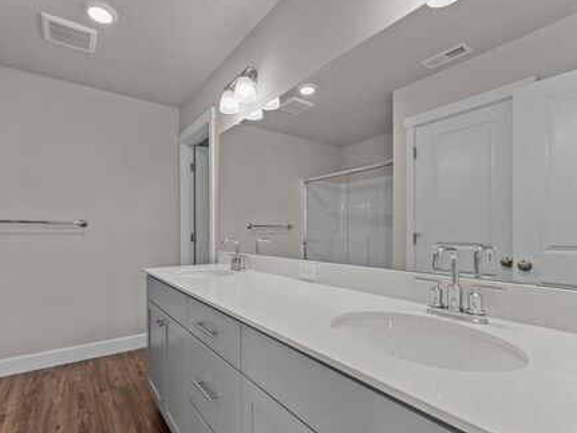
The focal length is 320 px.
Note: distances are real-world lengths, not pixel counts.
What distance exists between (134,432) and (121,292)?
1468 millimetres

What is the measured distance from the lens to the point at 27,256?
7.76 feet

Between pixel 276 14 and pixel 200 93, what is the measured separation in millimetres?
1128

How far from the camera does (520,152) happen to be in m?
0.88

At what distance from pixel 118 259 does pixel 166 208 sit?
0.64m

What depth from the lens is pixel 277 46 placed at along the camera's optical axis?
6.09 ft

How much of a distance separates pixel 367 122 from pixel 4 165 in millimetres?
2634

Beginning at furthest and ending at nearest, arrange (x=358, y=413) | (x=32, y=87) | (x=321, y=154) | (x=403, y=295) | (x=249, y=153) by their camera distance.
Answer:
(x=32, y=87), (x=249, y=153), (x=321, y=154), (x=403, y=295), (x=358, y=413)

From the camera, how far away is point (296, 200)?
1.67 metres

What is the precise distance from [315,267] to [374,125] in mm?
677

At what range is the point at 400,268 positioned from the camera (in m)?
1.16

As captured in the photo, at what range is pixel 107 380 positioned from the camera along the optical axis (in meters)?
2.15

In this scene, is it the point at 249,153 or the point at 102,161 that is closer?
the point at 249,153

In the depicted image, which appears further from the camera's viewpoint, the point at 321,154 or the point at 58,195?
the point at 58,195

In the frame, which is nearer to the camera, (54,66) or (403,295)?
(403,295)

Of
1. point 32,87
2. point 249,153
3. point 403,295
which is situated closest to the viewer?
point 403,295

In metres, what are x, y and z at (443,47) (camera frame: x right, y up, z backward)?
(0.47, 0.52, -1.07)

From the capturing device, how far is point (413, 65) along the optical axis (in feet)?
3.79

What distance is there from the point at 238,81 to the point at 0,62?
6.05 feet

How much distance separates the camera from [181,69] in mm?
2504

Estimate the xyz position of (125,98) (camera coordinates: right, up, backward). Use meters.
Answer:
(-1.48, 1.05, -2.88)

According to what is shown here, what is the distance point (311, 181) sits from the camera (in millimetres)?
1583

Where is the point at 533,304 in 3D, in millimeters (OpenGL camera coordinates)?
(612, -227, -846)
